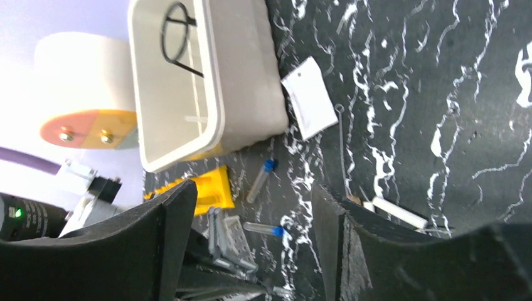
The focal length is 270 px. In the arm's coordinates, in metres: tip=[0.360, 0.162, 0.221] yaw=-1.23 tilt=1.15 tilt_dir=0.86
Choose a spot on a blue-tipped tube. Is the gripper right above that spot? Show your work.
Blue-tipped tube: at (268, 165)
Spot straight below the gripper: (398, 174)
Gap right in the picture ≈ -0.186 m
Gap up in the picture ≈ 0.009 m
Picture right, in the arm's axes = (cos(yaw), sin(yaw)) = (cos(-1.23), sin(-1.23)) = (0.334, -0.942)
Picture up, in the arm's axes = (-sin(yaw), cos(yaw)) = (0.942, 0.334)
Move = gap right · picture right + gap up · picture up = -0.186 · (0.334, -0.942) + 0.009 · (0.942, 0.334) = (-0.054, 0.178) m
Goal = tip + move = (0.360, 0.162) + (-0.054, 0.178) = (0.306, 0.340) m
Distance to move = √((-0.054)² + 0.178²) = 0.186 m
Lined up (within 0.02 m)? 0.186 ≥ 0.02, so no
